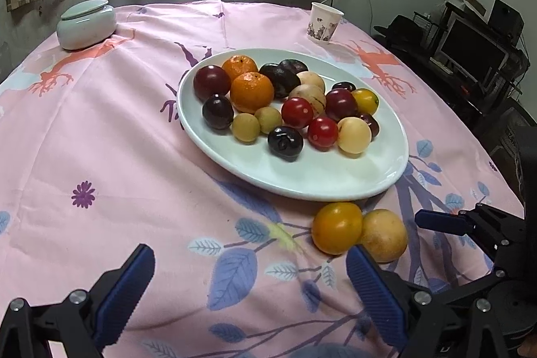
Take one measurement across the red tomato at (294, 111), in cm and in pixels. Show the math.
Physical span ~ 3.1 cm
Edges: (283, 104), (311, 121)
Apparent span = sqrt((311 - 283)**2 + (121 - 104)**2) = 33 px
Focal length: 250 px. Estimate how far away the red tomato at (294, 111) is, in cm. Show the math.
Distance from the camera = focal length * physical span / apparent span = 250 * 3.1 / 33 = 23.5 cm
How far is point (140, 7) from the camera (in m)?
0.518
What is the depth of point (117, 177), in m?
0.197
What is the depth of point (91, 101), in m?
0.256
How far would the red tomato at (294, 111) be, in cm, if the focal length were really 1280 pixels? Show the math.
Distance from the camera = focal length * physical span / apparent span = 1280 * 3.1 / 33 = 120.2 cm
